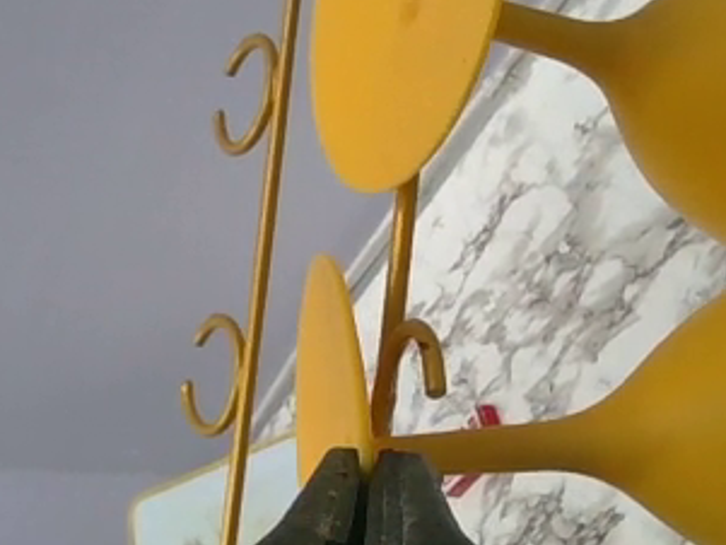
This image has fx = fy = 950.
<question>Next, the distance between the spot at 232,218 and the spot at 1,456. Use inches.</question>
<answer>16.3 in.</answer>
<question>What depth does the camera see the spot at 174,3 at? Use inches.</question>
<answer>25.9 in.</answer>
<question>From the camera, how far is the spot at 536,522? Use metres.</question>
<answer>0.627 m.</answer>
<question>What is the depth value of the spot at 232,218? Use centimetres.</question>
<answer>82.9 cm.</answer>
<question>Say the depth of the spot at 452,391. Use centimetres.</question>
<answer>73.5 cm.</answer>
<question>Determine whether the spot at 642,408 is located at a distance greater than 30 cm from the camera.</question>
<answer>No.</answer>
